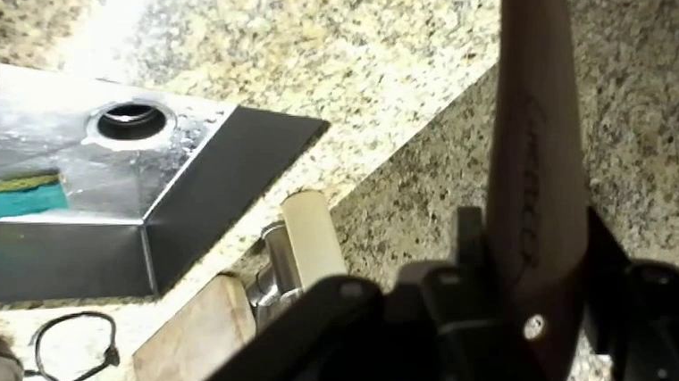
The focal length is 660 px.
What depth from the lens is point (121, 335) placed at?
1.21 m

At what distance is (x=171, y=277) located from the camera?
109.9 centimetres

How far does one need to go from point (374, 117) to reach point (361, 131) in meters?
0.03

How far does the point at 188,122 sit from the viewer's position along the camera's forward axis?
0.97m

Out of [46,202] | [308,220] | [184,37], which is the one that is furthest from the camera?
[46,202]

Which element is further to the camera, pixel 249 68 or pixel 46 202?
pixel 46 202

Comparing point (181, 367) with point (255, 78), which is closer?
point (255, 78)

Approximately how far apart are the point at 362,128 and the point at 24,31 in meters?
0.38

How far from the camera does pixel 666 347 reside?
10.0 centimetres

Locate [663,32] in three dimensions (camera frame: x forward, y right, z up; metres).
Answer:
(0.592, 0.306, 0.150)

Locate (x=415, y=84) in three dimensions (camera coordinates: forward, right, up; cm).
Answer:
(75.0, 8.9, 12.3)

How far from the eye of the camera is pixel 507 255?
0.453ft

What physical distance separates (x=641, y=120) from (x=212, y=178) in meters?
0.63

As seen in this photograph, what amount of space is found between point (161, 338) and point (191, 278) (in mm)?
207

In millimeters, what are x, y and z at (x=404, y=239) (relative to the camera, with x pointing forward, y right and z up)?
(853, 86, -64)

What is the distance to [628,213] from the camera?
23.95 inches

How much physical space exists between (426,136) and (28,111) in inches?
19.83

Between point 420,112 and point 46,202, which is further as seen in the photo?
point 46,202

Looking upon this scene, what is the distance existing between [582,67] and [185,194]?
0.67 meters

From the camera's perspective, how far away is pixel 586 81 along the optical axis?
0.65m

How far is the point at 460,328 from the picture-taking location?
0.10 m

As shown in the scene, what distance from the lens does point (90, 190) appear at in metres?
1.07

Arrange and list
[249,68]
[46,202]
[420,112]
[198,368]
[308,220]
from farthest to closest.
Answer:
[198,368] > [46,202] > [308,220] > [420,112] > [249,68]
